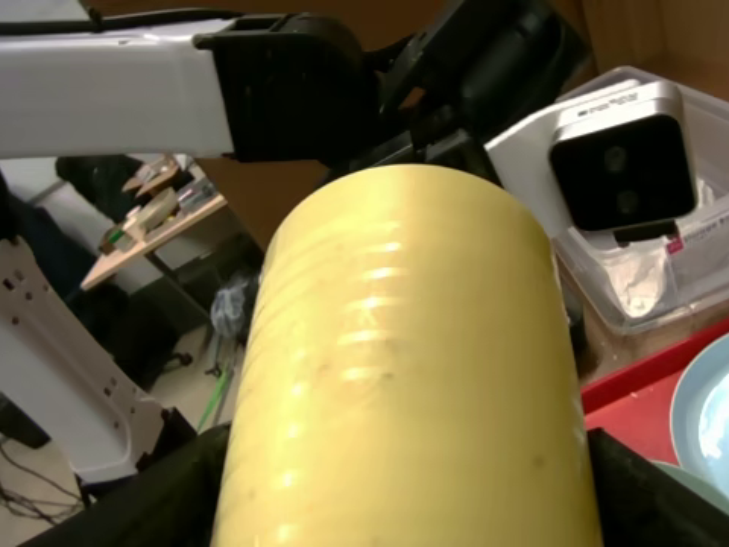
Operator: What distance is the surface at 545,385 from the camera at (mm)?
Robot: 83
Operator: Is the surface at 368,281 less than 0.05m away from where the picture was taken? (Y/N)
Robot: N.
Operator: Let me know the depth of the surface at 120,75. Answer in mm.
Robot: 227
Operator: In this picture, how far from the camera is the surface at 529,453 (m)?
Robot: 0.073
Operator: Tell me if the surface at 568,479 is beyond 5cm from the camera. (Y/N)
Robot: Y.
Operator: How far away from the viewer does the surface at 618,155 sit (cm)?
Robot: 15.5
